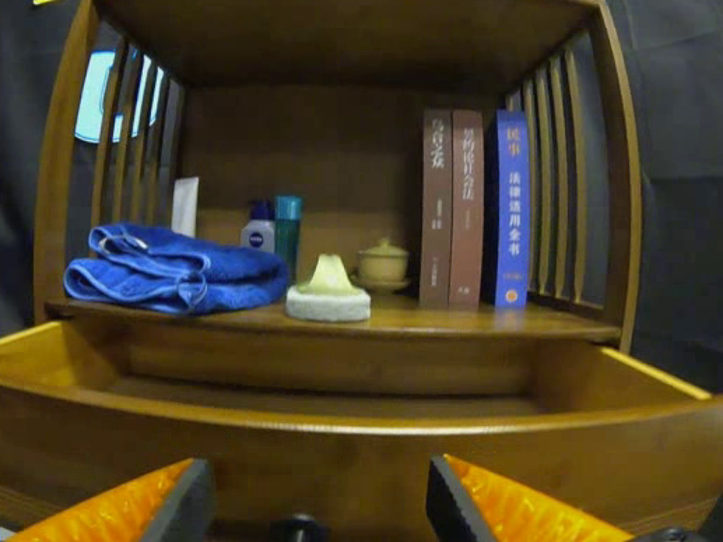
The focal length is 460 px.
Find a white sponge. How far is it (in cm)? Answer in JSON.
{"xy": [327, 305], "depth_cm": 37.5}
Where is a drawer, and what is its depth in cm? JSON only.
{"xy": [329, 444], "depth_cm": 17.3}
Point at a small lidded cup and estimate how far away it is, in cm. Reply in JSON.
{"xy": [382, 263], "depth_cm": 61.3}
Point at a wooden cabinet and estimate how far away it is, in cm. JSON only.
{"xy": [336, 25], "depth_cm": 46.9}
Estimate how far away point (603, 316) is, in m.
0.374
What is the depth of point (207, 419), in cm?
17.6
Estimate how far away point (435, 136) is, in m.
0.528
